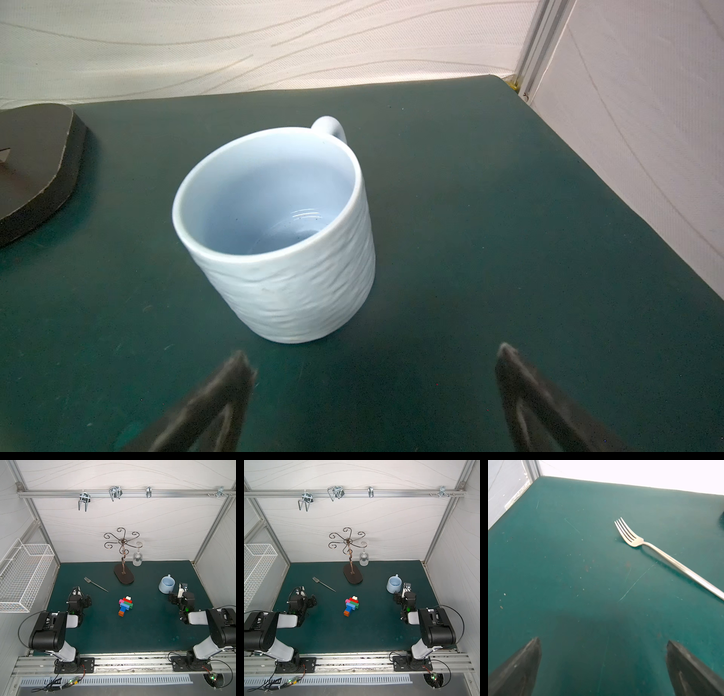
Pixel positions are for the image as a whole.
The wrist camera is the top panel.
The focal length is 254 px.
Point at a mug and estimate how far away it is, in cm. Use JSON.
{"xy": [306, 290], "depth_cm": 13.3}
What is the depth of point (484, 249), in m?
0.214
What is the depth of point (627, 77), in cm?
28.4
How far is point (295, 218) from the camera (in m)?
0.201
